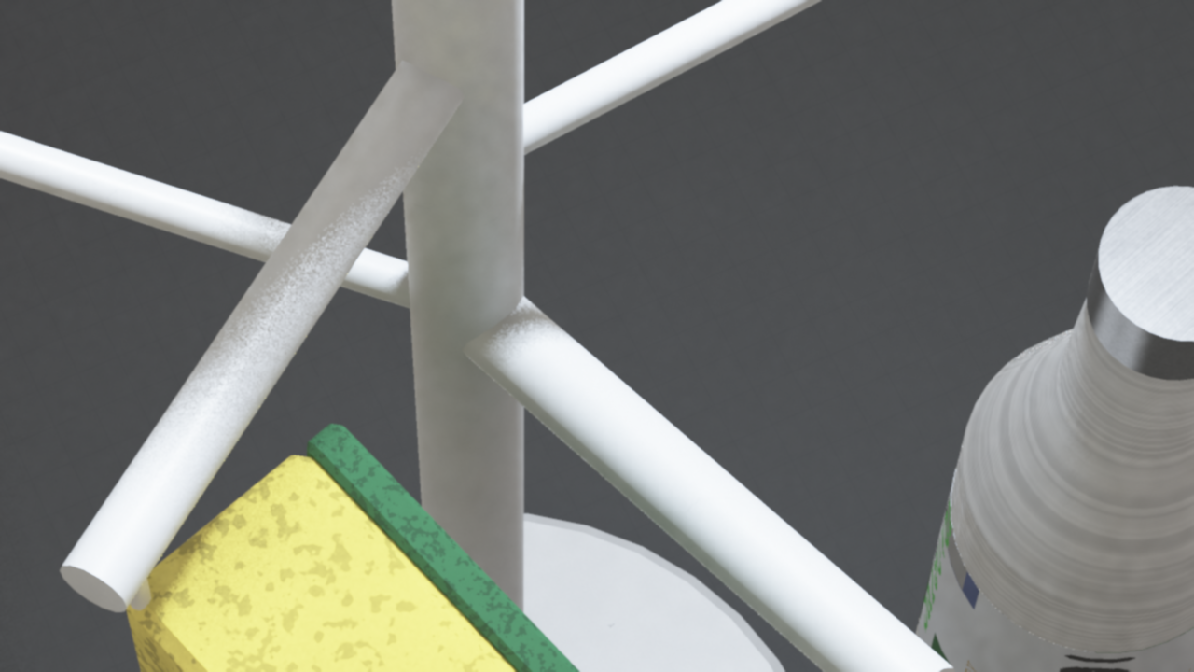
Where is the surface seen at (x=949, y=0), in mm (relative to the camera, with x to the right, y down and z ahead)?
(86, -82, 1010)

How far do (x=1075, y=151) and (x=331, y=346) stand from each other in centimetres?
18.4

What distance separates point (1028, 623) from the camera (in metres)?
0.816

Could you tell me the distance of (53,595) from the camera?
3.091ft

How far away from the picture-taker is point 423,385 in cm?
66.8

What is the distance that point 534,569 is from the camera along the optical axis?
0.932 meters

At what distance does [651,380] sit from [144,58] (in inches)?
5.84

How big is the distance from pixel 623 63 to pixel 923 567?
36.3 cm

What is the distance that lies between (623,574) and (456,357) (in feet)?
0.943

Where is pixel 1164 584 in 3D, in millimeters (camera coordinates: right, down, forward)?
(109, 48, 793)

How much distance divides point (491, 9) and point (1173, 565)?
0.283m

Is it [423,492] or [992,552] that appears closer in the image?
[423,492]

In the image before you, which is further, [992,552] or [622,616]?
[622,616]

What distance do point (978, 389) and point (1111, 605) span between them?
17.6cm

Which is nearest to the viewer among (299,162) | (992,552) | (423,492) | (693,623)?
(423,492)

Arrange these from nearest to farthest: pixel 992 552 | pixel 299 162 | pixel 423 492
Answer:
pixel 423 492, pixel 992 552, pixel 299 162

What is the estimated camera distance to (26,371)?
0.965m

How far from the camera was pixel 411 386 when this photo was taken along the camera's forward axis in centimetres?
96.5

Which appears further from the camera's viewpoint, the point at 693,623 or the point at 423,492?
the point at 693,623

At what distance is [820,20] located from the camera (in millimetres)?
1007

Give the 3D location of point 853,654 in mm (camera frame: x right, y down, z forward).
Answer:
(37, 47, 605)

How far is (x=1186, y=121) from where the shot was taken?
997 mm

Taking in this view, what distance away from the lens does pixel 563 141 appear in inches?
39.06
